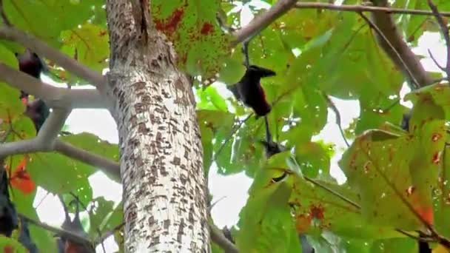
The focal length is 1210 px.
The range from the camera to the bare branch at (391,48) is 3.225 meters.
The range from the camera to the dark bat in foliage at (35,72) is 3.381 meters.
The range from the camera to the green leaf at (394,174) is 2.668 meters.
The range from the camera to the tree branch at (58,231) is 3.304 meters.
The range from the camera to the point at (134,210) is 2.285 meters.
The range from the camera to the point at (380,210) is 2.655 meters.
